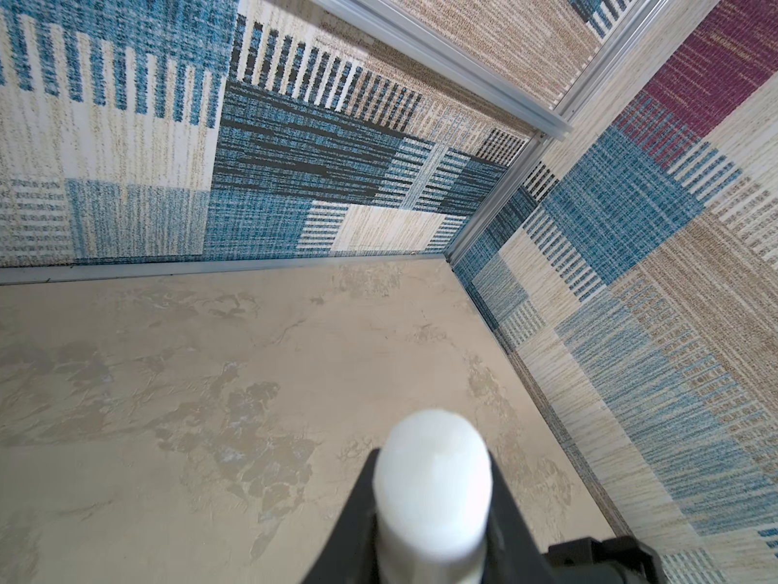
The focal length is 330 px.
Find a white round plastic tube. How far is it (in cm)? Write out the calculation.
Location: (432, 477)
Opposite edges: (375, 496), (490, 496)
Apparent span = 490 - 375 = 115 px
Physical span ≈ 2.3 cm
Depth = focal length * physical span / apparent span = 330 * 2.3 / 115 = 6.6 cm
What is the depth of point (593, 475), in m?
0.680
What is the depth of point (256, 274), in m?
0.512
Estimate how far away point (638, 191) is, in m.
0.583
